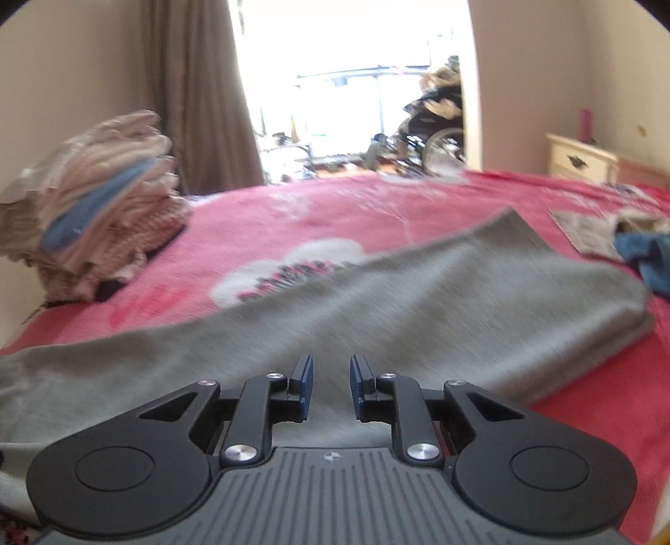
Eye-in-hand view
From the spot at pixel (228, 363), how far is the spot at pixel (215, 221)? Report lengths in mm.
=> 428
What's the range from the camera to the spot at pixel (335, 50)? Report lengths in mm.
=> 2399
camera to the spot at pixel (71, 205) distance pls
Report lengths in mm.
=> 328
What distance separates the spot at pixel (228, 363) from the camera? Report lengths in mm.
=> 221
